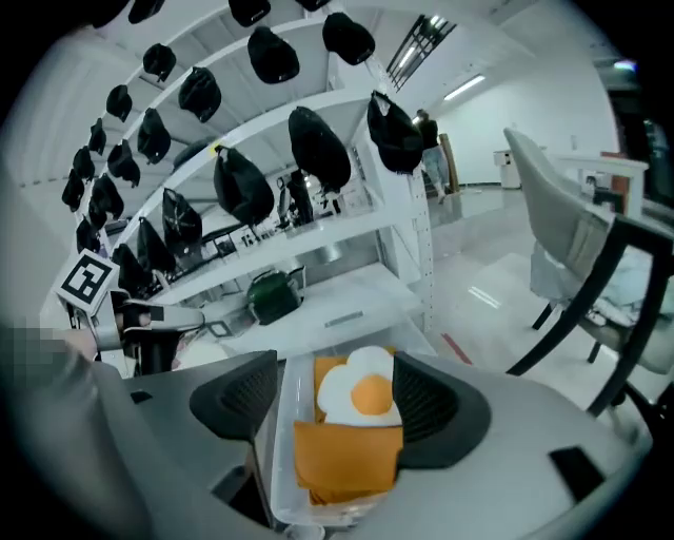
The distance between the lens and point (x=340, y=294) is 94 cm.
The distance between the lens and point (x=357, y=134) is 67 cm.
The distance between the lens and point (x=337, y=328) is 69 cm.
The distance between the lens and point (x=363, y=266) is 119 cm.
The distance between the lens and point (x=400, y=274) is 107 cm.
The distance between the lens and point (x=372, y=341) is 68 cm.
